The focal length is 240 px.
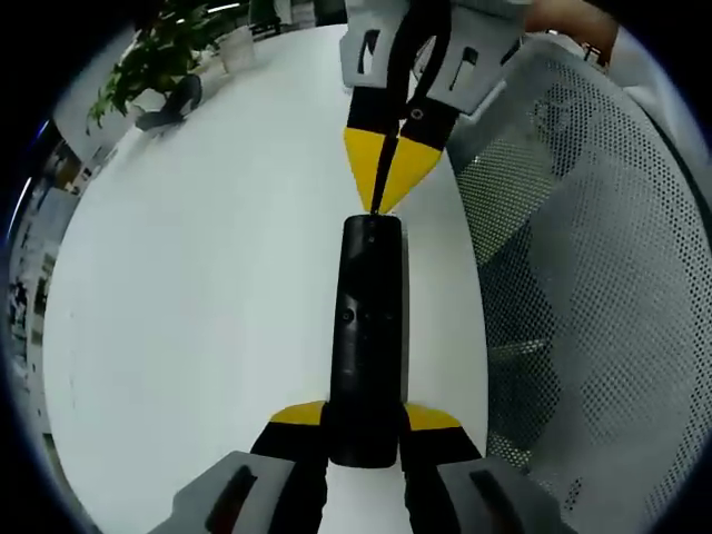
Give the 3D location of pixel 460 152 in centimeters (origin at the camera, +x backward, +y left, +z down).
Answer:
(-19.9, -9.4, -13.5)

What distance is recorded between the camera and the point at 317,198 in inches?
7.10

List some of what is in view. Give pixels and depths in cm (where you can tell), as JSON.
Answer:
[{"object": "black remote", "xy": [368, 334], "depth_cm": 12.1}, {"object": "potted plant", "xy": [150, 61]}, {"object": "grey mesh chair", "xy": [579, 278]}]

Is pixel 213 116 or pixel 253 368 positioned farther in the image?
pixel 213 116

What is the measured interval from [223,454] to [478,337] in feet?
0.675

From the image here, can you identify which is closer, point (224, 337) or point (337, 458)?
point (337, 458)

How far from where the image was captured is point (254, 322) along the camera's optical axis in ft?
0.490

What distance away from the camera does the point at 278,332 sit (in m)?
0.147

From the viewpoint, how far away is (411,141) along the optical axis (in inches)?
3.80

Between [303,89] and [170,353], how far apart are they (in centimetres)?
38.2

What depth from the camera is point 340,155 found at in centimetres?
19.7

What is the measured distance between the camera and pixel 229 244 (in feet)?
0.557

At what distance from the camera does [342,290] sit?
0.131m

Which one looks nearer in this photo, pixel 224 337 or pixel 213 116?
pixel 224 337

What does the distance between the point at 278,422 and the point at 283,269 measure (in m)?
0.107

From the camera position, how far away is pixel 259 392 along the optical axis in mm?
134

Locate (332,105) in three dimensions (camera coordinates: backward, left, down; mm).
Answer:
(-233, 45, -231)

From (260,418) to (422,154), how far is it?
0.184 meters
